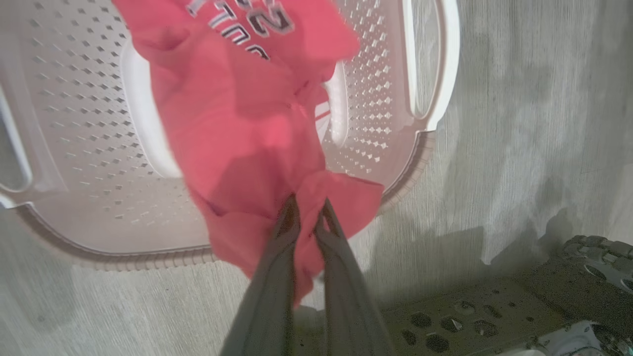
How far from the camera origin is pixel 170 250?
177 mm

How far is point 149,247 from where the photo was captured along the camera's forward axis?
0.176m
